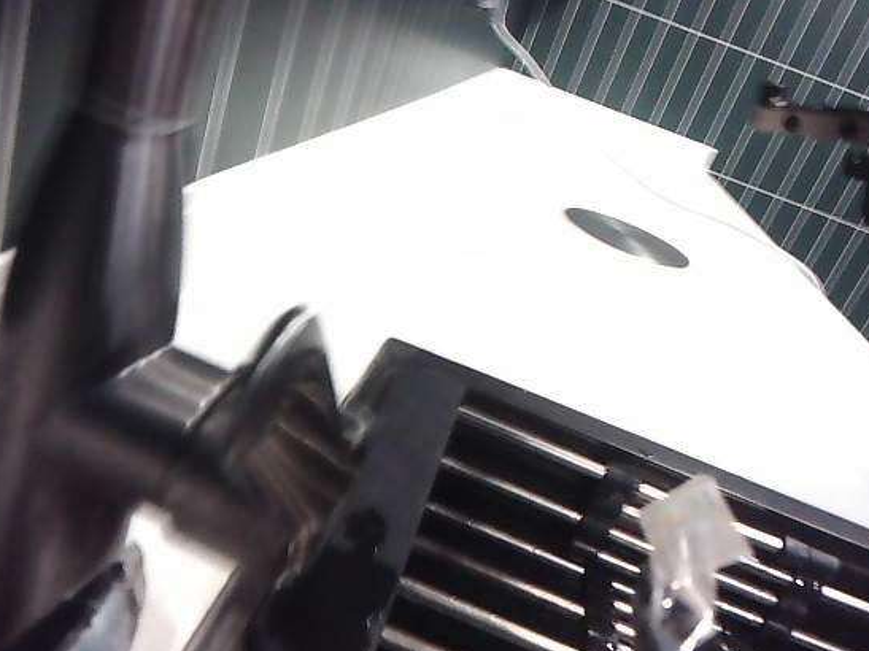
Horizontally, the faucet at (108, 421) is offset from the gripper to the left.
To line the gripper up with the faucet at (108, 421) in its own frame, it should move 7 cm to the left and 2 cm down.
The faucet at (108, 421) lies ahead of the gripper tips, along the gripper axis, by 6 cm.
